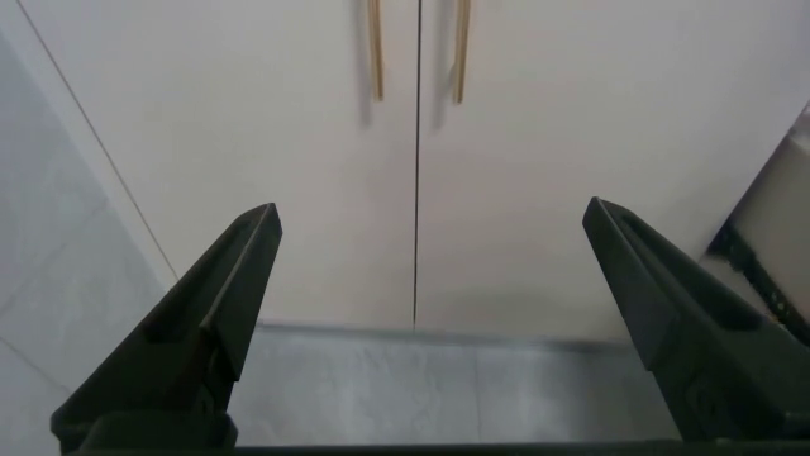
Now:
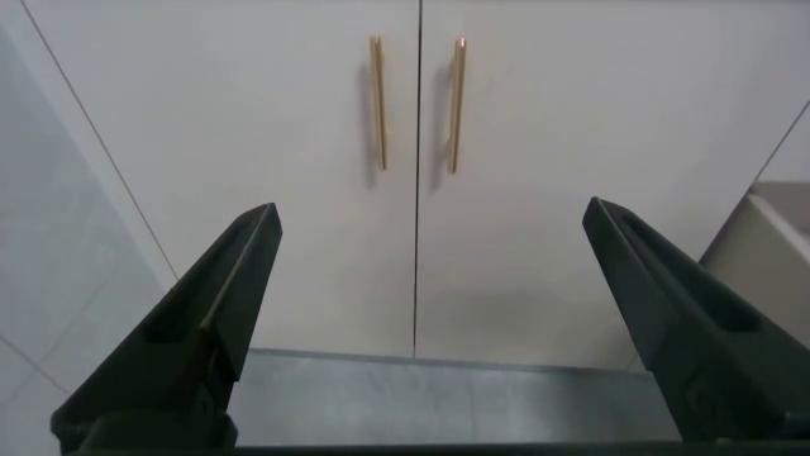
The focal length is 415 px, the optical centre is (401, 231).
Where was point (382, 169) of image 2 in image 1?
[378, 100]
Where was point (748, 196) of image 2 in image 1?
[789, 139]
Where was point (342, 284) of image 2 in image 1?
[336, 246]
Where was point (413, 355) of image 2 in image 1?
[413, 329]
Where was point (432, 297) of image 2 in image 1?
[434, 260]
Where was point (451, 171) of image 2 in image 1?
[456, 101]
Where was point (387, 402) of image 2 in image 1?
[386, 381]
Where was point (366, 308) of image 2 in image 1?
[362, 274]
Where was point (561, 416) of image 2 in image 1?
[572, 396]
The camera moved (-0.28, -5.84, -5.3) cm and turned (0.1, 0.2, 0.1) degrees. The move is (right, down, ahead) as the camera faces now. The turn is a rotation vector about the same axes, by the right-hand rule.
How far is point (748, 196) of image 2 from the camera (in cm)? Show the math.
Same point in image 1: (789, 139)
Lens distortion: small
Corrected for the turn = (789, 139) rotated by (-0.1, -0.2, -0.1) degrees = (786, 139)
Shift in y = 139 − 196 = -57 px
Pixels from centre = 139 − 231 = -92 px
Depth = (focal length × move down − pixels from centre × move ahead) ÷ shift = (415 × (-5.84) − (-92) × (-5.3)) ÷ (-57) = (-2423.6 − 487.6) ÷ (-57) = -2911.2 ÷ (-57) = 51.1 cm
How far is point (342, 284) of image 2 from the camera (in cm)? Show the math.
Same point in image 1: (336, 246)
Lens distortion: small
Corrected for the turn = (336, 246) rotated by (-0.1, -0.2, -0.1) degrees = (335, 247)
Shift in y = 247 − 284 = -37 px
Pixels from centre = 247 − 231 = 16 px
Depth = (focal length × move down − pixels from centre × move ahead) ÷ shift = (415 × (-5.84) − 16 × (-5.3)) ÷ (-37) = (-2423.6 − (-84.8)) ÷ (-37) = -2338.8 ÷ (-37) = 63.2 cm
